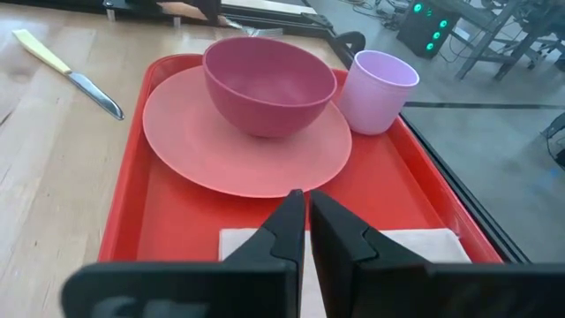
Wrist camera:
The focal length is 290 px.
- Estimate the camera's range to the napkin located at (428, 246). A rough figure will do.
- Roughly 11 in from the viewpoint.
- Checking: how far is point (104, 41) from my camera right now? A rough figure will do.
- Its depth is about 17 in.
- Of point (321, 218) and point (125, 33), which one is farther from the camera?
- I think point (125, 33).
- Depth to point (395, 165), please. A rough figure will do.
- Its depth is about 15 in.
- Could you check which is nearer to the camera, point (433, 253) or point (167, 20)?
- I'd say point (433, 253).
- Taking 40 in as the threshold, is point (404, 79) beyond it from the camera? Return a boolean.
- false
